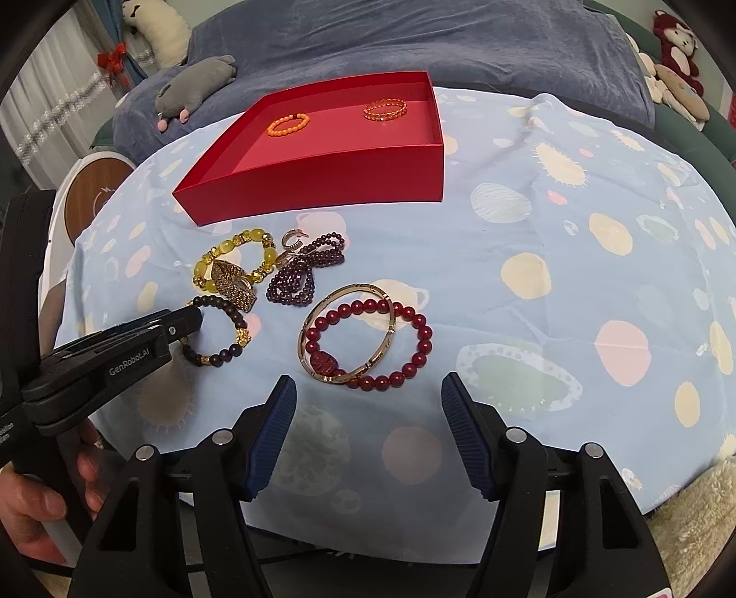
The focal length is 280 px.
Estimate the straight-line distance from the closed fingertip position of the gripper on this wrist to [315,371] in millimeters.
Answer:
36

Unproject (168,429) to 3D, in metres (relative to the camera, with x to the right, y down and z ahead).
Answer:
(-0.137, 0.081, 0.145)

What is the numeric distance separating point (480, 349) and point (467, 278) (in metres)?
0.046

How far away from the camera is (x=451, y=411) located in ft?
0.345

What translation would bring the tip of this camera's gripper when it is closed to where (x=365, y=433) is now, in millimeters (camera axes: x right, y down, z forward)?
(-3, 24, 2)

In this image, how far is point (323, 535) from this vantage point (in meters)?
0.108

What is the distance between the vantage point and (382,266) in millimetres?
179

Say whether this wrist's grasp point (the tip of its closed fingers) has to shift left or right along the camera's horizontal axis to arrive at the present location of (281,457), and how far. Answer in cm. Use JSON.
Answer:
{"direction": "left", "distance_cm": 4.7}

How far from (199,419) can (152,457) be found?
0.341ft

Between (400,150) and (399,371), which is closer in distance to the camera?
(399,371)

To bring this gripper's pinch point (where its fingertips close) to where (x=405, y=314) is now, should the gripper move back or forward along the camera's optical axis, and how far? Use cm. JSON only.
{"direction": "forward", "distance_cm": 2.9}

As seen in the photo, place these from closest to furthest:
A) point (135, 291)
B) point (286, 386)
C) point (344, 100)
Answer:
point (286, 386) → point (135, 291) → point (344, 100)

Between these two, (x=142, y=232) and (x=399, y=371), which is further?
(x=142, y=232)

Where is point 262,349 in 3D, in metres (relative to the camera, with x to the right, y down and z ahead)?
(-0.066, 0.024, 0.165)

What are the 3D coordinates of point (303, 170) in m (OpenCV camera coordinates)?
(-0.048, -0.101, 0.185)

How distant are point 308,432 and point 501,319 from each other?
121 millimetres

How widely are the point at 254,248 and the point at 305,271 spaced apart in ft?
0.194

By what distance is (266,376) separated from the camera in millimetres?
156

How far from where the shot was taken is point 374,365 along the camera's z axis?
148mm

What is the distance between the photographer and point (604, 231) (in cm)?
16.5

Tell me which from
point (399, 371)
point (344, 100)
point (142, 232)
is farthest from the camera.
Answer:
point (344, 100)

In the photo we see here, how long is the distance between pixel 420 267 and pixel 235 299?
0.412 ft

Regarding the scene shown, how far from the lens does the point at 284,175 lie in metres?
0.190

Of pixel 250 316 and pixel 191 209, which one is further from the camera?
pixel 191 209

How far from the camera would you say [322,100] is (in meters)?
0.322

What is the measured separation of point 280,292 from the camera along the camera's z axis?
179 millimetres

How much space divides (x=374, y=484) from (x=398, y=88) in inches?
16.65
